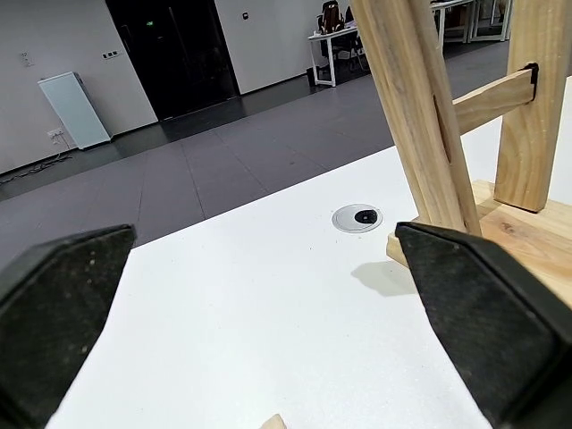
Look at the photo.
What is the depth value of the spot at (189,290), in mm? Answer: approx. 333 mm
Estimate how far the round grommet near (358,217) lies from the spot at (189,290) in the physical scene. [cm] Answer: approx. 24.1 cm
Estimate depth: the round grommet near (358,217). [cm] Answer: approx. 37.4 cm
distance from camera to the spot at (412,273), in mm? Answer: approx. 89 mm
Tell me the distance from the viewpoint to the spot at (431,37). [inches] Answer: approx. 6.1 in
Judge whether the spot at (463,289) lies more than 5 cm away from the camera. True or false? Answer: true
